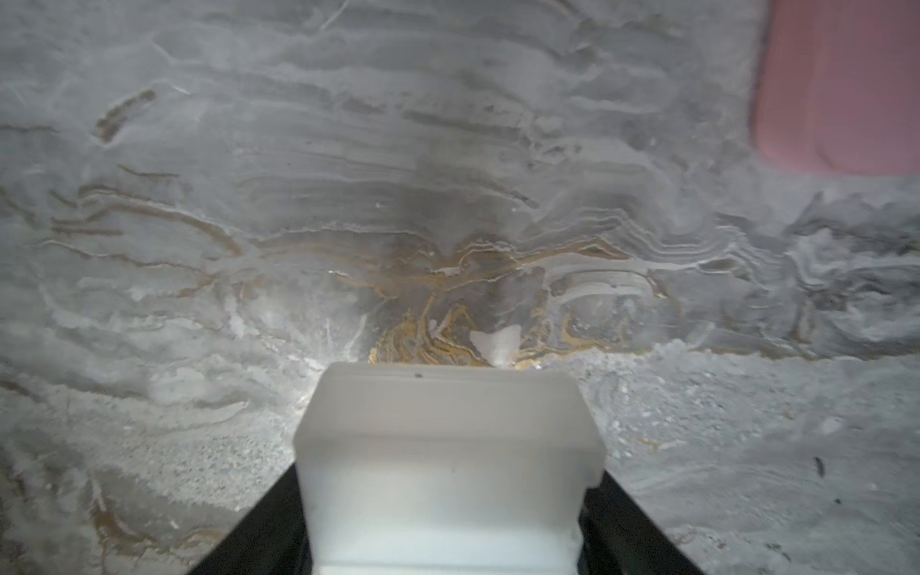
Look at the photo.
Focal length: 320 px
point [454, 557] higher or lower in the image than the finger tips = lower
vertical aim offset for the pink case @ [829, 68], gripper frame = up: 0.10 metres
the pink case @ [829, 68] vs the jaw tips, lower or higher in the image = higher
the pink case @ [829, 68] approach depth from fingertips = 0.07 metres
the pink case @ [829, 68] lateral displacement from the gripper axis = right: 0.13 metres
